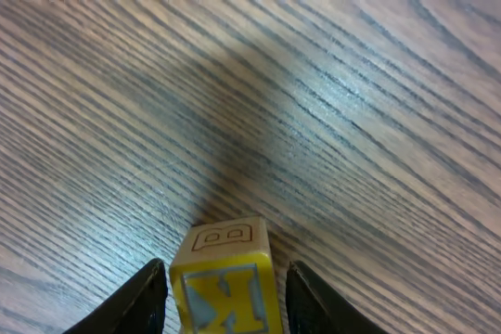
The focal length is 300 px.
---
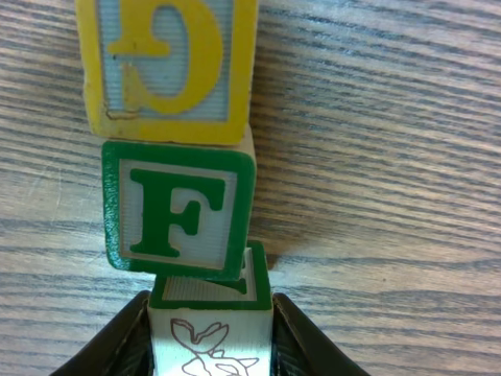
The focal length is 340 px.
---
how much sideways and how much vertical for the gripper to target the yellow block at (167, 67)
0.007m left, then 0.066m up
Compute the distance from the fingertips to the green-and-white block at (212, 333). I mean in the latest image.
0.014m
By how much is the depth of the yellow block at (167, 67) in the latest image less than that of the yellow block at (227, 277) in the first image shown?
0.026m
